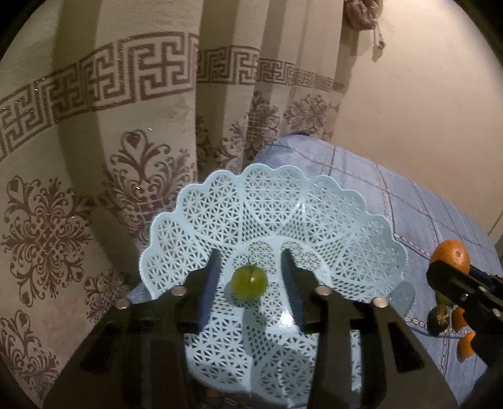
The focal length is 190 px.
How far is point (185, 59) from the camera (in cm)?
10.4
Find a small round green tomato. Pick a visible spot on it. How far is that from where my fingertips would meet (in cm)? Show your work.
Where the fingertips would meet: at (249, 257), depth: about 13.1 cm
Small round green tomato: at (248, 282), depth: about 13.3 cm
Ahead = object depth - fingertip depth = 13.3 - 13.1 = 0.2 cm
Right of the fingertips: about 0.0 cm
Down from the fingertips: about 1.9 cm
Straight-line distance = sqrt(ahead^2 + right^2 + down^2) = sqrt(0.2^2 + 0.0^2 + 1.9^2) = 1.9 cm
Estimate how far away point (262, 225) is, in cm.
21.2
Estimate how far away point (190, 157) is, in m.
0.169
